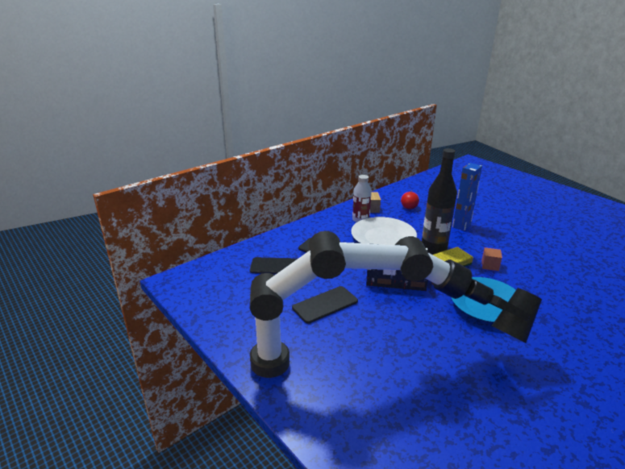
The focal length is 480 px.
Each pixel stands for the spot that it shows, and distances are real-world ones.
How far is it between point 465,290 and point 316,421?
374 mm

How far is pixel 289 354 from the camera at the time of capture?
1.013m

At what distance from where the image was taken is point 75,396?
2.073 metres

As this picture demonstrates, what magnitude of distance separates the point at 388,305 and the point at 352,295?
9.0 centimetres

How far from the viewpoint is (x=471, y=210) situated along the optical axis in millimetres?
1468

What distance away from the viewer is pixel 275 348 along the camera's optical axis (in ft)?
3.090

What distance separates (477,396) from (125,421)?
1.575 meters

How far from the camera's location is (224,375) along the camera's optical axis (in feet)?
3.160

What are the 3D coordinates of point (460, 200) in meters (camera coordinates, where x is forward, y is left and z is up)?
(1.443, -0.450, 0.104)

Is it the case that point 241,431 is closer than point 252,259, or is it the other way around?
point 252,259

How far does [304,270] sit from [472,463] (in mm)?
430

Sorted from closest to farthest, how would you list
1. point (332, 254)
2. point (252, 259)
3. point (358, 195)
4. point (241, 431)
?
point (332, 254) < point (252, 259) < point (358, 195) < point (241, 431)

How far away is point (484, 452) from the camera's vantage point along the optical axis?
81.6 cm

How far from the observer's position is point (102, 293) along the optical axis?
2.706m

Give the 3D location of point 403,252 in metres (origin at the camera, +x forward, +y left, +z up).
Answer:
(0.897, -0.172, -0.034)

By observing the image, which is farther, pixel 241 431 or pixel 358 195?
pixel 241 431

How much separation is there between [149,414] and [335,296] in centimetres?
98.9

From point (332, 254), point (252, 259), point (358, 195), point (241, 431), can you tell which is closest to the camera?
point (332, 254)

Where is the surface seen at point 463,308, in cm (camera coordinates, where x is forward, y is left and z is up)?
(112.7, -35.7, -17.5)

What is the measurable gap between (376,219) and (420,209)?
191mm

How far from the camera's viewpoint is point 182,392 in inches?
70.57

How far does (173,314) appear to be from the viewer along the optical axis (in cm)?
112.5
